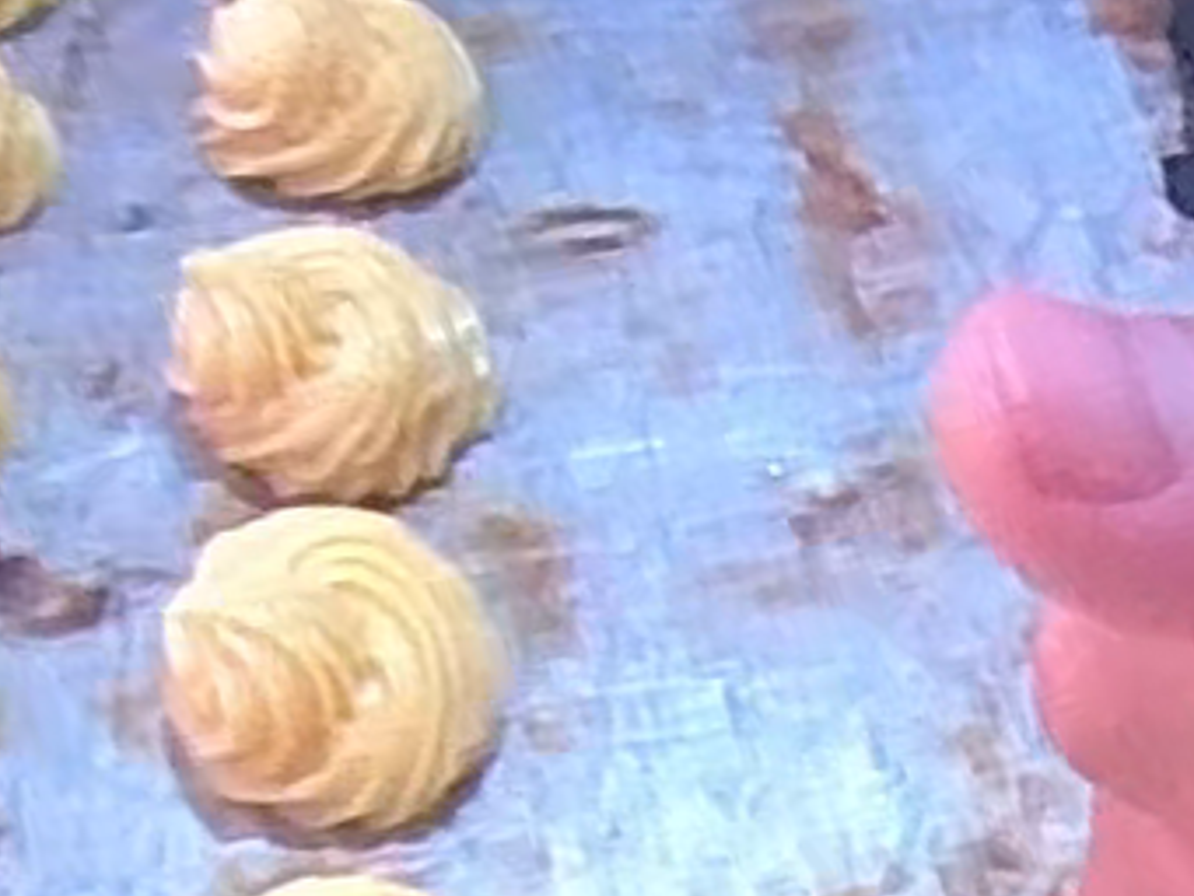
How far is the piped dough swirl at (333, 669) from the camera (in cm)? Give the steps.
Opposite edges: (157, 671), (509, 669)
Actual size ≈ 4.0 cm
Apparent size = √((509 - 157)² + (671 - 669)²) = 352 px
Focal length ≈ 2490 px
Depth = focal length × actual size / apparent size = 2490 × 4.0 / 352 = 28.3 cm
